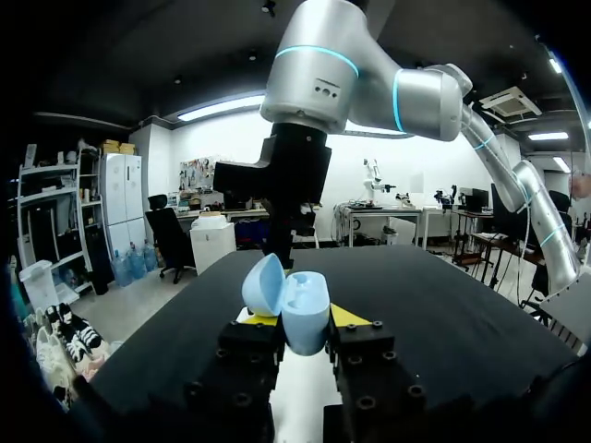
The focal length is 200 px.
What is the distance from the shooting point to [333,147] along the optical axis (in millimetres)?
2860

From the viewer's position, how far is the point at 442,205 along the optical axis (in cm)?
248.5

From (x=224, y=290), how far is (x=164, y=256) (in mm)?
2376

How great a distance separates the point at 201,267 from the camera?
6.768 feet

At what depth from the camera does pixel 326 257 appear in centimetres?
58.5

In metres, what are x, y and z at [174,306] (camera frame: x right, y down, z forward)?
(-0.265, 0.146, 0.295)

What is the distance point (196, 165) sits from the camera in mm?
2953

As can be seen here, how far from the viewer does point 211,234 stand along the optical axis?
196.9cm

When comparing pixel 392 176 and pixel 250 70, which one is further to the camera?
pixel 392 176

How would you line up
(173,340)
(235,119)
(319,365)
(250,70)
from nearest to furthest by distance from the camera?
1. (319,365)
2. (173,340)
3. (250,70)
4. (235,119)

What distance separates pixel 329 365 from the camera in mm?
182

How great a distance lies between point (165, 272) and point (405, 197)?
3.491 m

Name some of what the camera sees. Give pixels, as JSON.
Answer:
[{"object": "earbud case", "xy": [310, 301]}]

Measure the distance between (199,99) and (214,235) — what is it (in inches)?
94.04

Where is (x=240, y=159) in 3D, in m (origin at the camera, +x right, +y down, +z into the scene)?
(-1.141, -1.223, 2.946)

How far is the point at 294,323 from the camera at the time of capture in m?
0.088

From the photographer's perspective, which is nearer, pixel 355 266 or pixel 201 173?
pixel 355 266

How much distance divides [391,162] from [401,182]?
360 mm
